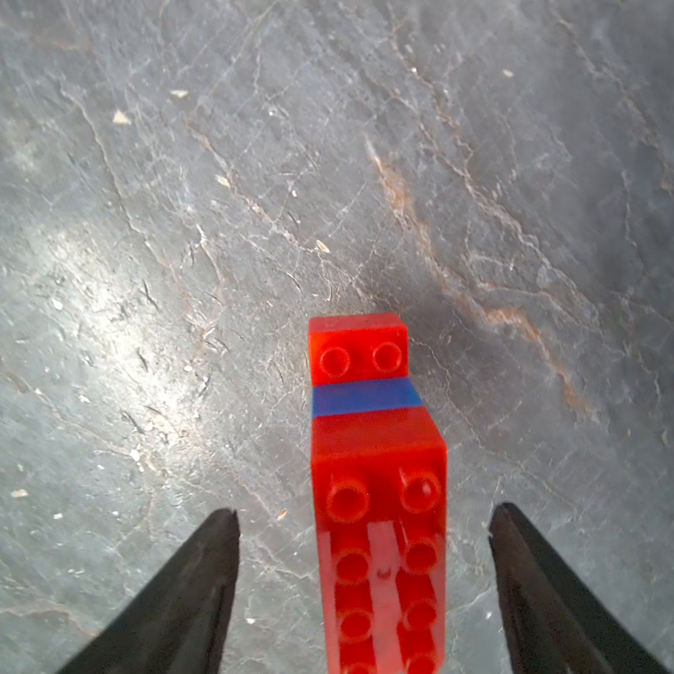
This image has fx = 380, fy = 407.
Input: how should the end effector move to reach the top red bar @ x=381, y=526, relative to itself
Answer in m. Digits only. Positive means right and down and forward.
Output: (0.004, -0.010, -0.004)
